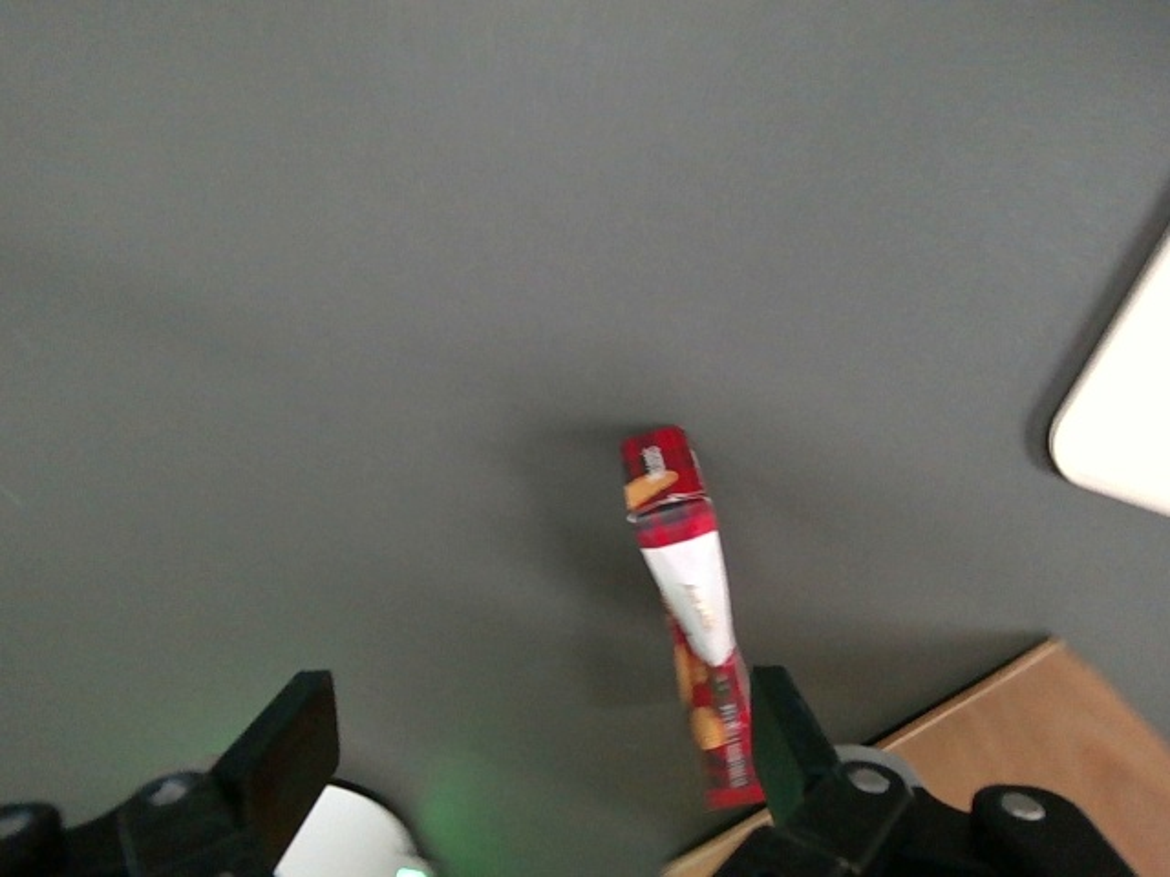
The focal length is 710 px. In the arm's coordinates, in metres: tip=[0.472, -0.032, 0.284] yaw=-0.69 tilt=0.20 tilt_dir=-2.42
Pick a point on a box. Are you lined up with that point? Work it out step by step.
Box: at (693, 605)
Spot straight below the gripper: (580, 370)
Gap right in the image: about 0.060 m
Gap up in the image: about -0.097 m
Image right, in the arm's axes = (cos(yaw), sin(yaw)) = (cos(-0.69), sin(-0.69)) = (0.771, -0.637)
Image up, in the arm's axes = (-sin(yaw), cos(yaw)) = (0.637, 0.771)
Move = gap right * image right + gap up * image up = 0.060 * (0.771, -0.637) + (-0.097) * (0.637, 0.771) = (-0.016, -0.113) m
Goal = tip + move = (0.472, -0.032) + (-0.016, -0.113) = (0.456, -0.145) m
Length of the move = sqrt((-0.016)^2 + (-0.113)^2) = 0.114 m
Lined up (within 0.02 m)? 0.114 >= 0.02, so no
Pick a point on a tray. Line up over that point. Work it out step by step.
Tray: at (1123, 421)
Spot straight below the gripper: (580, 370)
Gap right in the image: about 0.328 m
Gap up in the image: about -0.033 m
Image right, in the arm's axes = (cos(yaw), sin(yaw)) = (cos(-0.69), sin(-0.69)) = (0.771, -0.637)
Image up, in the arm's axes = (-sin(yaw), cos(yaw)) = (0.637, 0.771)
Move = gap right * image right + gap up * image up = 0.328 * (0.771, -0.637) + (-0.033) * (0.637, 0.771) = (0.232, -0.234) m
Goal = tip + move = (0.472, -0.032) + (0.232, -0.234) = (0.704, -0.266) m
Length of the move = sqrt(0.232^2 + (-0.234)^2) = 0.330 m
Lined up to begin with (within 0.02 m)? 0.330 >= 0.02, so no
